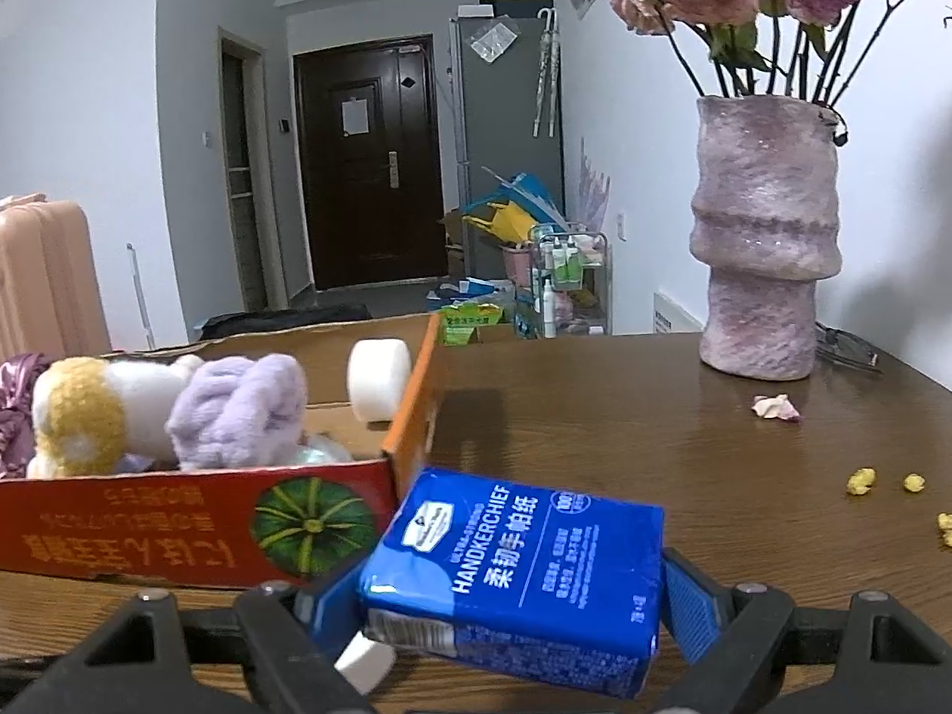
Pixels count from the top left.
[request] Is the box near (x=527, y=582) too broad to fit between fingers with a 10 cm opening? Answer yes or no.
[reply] no
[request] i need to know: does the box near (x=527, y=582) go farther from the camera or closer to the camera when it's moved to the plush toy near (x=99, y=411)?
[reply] farther
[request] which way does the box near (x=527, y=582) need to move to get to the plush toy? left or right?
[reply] left
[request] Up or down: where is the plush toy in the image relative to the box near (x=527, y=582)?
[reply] up
